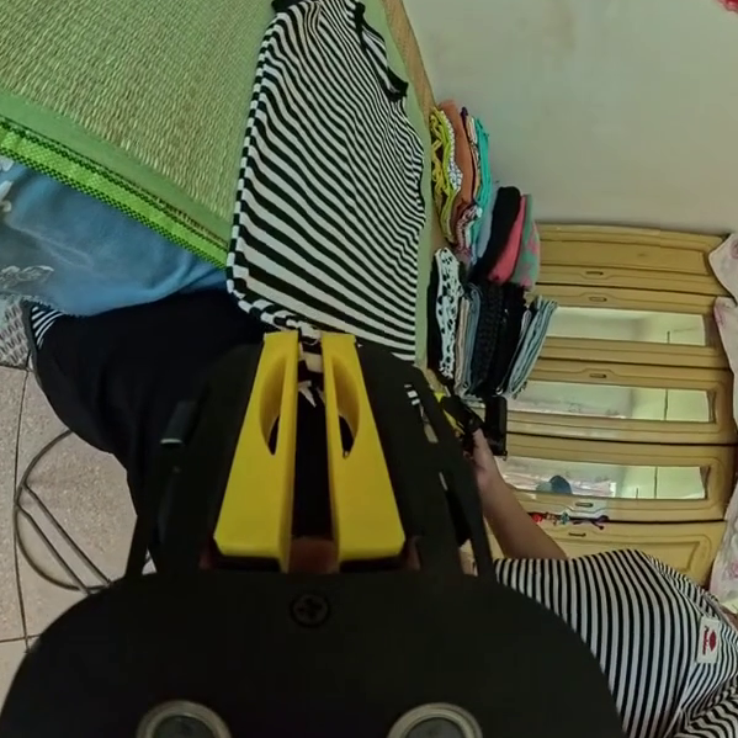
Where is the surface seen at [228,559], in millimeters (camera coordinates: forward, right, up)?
(60, -27, -39)

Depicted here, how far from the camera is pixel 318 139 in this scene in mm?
294

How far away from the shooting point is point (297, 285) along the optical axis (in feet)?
0.909

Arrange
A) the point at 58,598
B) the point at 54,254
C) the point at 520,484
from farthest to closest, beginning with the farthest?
the point at 520,484
the point at 58,598
the point at 54,254

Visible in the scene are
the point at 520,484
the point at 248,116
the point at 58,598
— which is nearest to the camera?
the point at 248,116

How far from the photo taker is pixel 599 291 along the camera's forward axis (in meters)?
1.357

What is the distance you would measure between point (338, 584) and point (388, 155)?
57.2 cm

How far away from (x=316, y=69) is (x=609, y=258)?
5.308 feet

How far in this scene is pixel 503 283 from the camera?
117.7 cm

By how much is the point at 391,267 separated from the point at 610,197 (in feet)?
4.622

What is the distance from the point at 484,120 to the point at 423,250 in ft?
2.154

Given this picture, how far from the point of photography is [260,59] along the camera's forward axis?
195 millimetres

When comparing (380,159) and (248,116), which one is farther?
(380,159)

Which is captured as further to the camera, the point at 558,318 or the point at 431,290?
the point at 558,318

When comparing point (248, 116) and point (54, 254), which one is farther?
point (248, 116)

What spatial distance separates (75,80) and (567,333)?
65.71 inches

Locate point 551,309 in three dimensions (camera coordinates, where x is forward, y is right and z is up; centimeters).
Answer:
(108.3, 61.9, 18.8)

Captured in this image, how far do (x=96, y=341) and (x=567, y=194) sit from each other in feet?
5.551

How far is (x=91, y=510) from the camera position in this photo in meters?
0.512

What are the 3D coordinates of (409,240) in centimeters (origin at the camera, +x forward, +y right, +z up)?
(59.5, 7.7, 22.7)

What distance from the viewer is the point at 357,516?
0.070 metres

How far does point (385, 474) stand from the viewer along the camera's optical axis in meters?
0.078

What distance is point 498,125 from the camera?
96.6 centimetres
